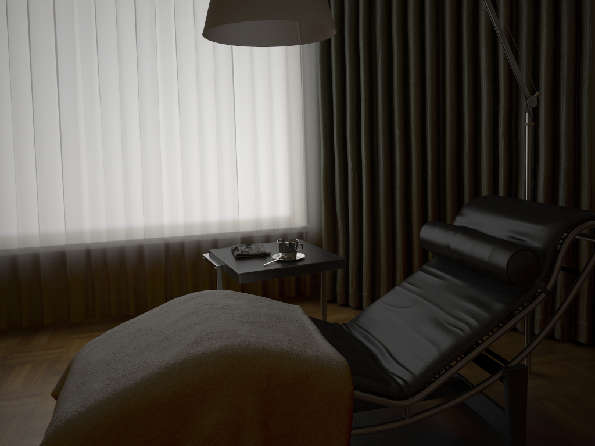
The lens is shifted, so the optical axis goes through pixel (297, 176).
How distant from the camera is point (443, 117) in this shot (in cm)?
290

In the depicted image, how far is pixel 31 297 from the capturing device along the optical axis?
2916mm

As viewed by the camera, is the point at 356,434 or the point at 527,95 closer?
the point at 356,434

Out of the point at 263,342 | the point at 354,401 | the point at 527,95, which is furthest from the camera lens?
the point at 527,95

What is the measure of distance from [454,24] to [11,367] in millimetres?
2841

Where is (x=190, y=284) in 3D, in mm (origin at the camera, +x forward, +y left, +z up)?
(3125, 653, -658)

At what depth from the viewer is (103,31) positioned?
2922 mm

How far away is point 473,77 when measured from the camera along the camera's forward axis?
276 centimetres

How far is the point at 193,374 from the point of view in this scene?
1.32m

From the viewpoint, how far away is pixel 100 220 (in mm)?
3000

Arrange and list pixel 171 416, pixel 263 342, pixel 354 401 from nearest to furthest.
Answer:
pixel 171 416
pixel 263 342
pixel 354 401

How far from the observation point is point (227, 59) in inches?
122

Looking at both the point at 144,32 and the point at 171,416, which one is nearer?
the point at 171,416

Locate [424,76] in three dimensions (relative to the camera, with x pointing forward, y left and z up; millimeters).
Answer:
(2926, -724, 570)

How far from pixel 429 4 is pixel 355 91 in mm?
624

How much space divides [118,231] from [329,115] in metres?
1.45

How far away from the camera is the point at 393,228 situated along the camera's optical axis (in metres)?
3.05

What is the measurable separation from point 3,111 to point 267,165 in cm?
152

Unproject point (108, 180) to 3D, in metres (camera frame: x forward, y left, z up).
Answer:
(2.97, 1.09, -0.02)

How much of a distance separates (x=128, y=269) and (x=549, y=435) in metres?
2.27

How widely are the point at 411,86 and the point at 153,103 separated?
1.49m

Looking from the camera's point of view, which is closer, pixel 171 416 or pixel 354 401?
pixel 171 416

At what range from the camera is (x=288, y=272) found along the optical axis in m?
2.17
